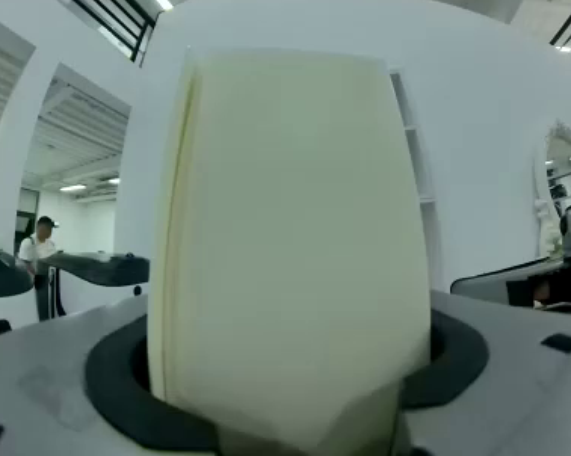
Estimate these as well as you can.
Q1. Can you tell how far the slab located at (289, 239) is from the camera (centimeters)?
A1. 8.0 centimetres

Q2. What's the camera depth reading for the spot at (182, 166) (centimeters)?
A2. 7.9 centimetres

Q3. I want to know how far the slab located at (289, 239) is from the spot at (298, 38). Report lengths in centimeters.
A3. 170.8 centimetres

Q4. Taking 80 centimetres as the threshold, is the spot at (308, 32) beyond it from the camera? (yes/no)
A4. yes

